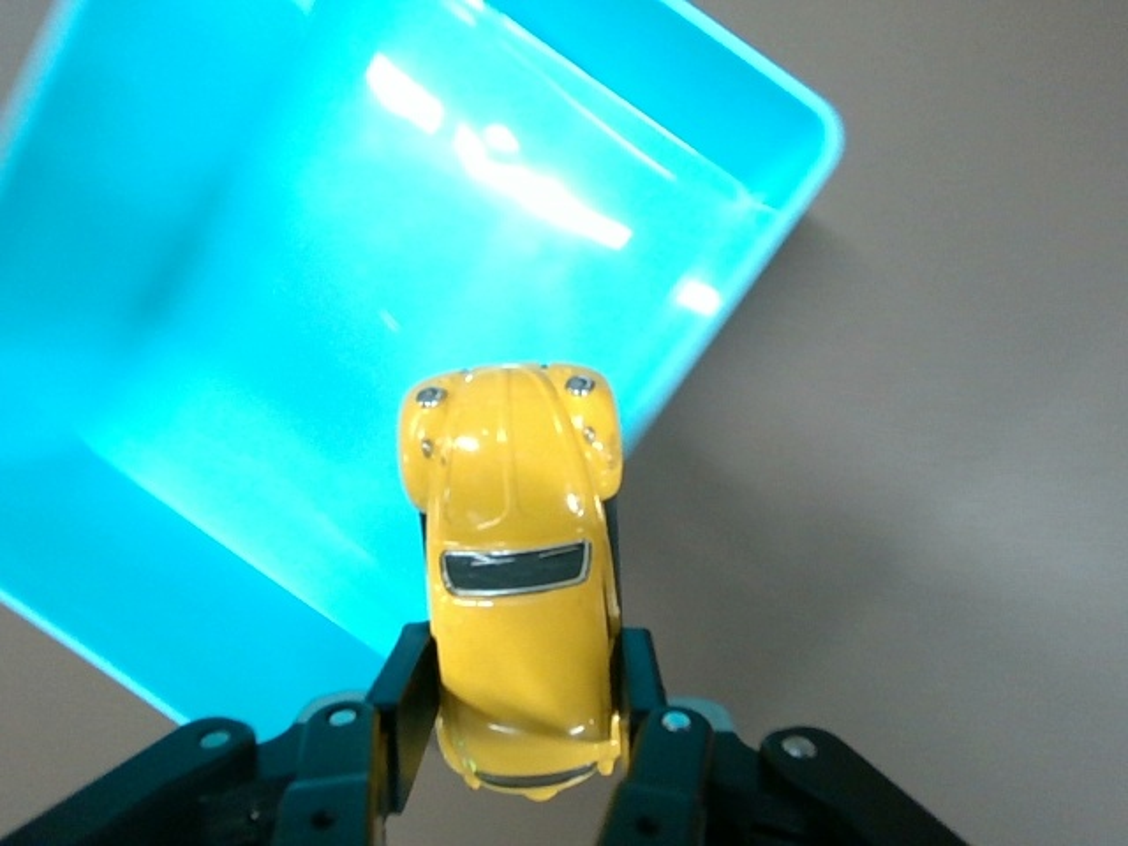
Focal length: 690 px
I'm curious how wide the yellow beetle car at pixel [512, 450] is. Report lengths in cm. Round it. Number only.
4
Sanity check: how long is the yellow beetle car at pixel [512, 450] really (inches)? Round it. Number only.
4
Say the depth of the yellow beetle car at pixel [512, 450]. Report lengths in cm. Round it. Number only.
14
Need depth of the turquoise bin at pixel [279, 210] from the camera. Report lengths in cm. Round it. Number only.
34
